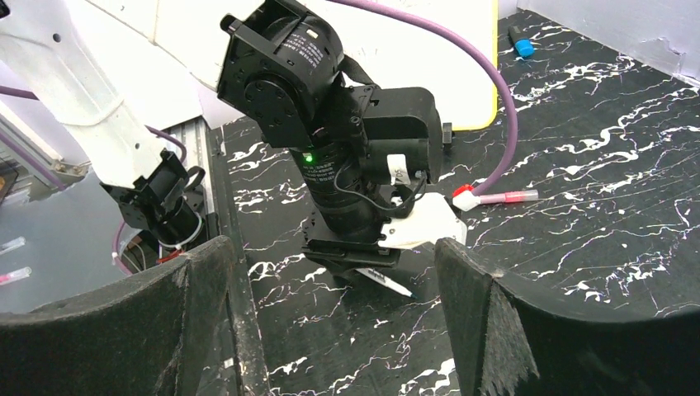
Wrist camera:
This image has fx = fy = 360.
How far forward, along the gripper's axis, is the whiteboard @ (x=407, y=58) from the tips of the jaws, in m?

About 0.41 metres.

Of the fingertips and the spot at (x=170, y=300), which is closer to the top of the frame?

The fingertips.

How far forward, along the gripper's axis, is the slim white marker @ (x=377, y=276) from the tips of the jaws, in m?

About 0.11 metres.

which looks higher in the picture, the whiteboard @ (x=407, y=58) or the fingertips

The whiteboard @ (x=407, y=58).

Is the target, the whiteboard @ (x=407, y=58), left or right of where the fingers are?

Right.

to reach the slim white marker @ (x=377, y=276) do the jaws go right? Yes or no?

Yes.

